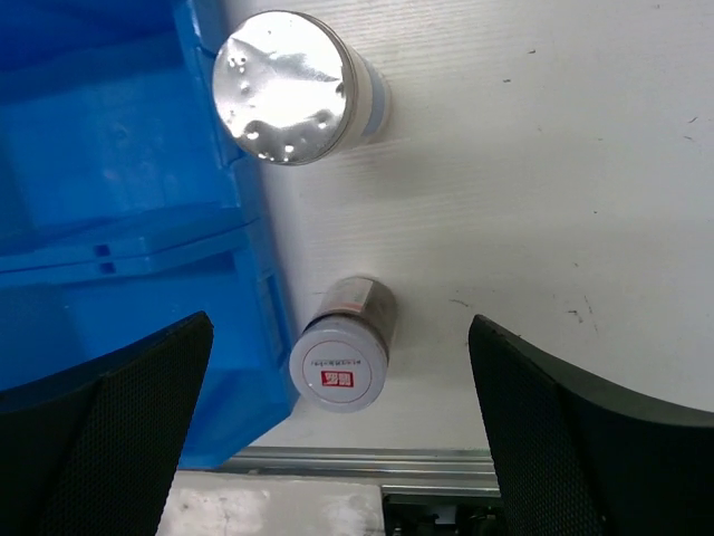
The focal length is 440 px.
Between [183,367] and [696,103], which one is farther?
[696,103]

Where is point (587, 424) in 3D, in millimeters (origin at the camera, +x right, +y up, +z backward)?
(39, -25, -72)

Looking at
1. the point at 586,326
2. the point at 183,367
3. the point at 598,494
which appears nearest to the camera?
the point at 598,494

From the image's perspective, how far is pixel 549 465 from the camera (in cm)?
8.7

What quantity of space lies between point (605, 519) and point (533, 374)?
0.030 metres

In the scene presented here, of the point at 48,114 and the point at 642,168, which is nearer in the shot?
the point at 642,168

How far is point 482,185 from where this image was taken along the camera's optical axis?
312mm

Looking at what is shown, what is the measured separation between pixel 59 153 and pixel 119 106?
2.87 inches

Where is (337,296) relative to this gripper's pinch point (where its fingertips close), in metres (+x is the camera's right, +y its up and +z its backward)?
(-0.008, 0.001, -0.167)

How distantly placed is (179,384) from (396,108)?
0.808ft

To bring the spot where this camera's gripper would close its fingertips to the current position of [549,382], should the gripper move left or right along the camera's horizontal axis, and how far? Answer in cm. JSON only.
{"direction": "right", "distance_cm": 4.5}

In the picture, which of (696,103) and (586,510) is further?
(696,103)

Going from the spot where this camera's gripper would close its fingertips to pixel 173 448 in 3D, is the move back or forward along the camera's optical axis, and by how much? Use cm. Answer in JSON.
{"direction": "back", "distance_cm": 2.9}

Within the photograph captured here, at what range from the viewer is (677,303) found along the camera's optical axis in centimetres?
31.3

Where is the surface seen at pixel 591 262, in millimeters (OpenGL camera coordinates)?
(170, 9, -315)

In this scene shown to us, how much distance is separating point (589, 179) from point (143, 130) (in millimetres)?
334

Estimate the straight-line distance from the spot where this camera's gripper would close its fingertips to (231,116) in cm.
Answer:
9.7

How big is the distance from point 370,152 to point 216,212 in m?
0.117

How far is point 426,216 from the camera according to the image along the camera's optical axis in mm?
326

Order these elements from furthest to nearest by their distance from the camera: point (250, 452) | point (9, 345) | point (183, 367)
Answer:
1. point (250, 452)
2. point (9, 345)
3. point (183, 367)

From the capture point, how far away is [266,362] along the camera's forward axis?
32.7cm

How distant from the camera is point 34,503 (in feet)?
0.229

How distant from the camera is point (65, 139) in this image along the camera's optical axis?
13.95 inches

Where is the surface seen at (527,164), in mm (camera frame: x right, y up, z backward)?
(118, 76, -302)

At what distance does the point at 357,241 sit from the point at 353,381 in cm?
11.6

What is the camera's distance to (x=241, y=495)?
44.6cm

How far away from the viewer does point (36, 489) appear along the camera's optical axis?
6.9cm
